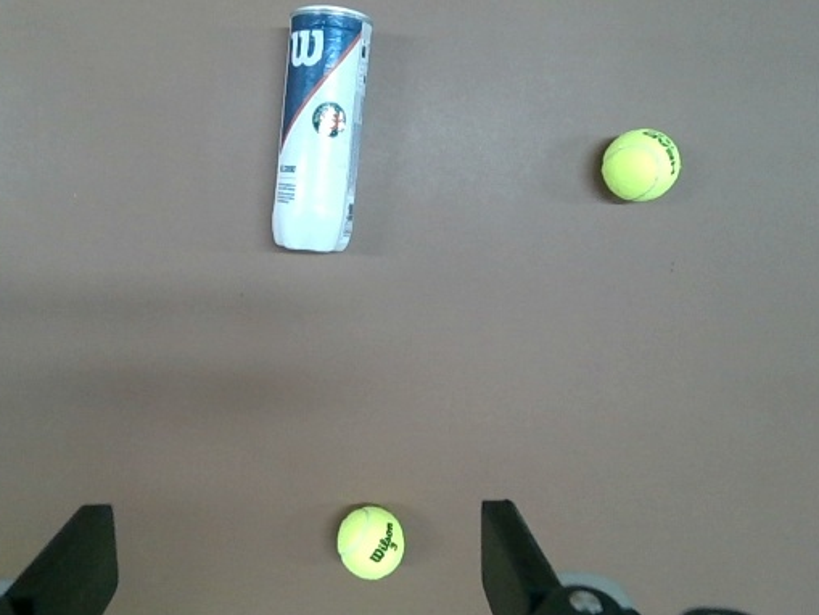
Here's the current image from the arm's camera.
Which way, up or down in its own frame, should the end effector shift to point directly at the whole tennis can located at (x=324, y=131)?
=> up
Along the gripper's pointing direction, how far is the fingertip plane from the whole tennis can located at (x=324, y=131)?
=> 15.7 inches
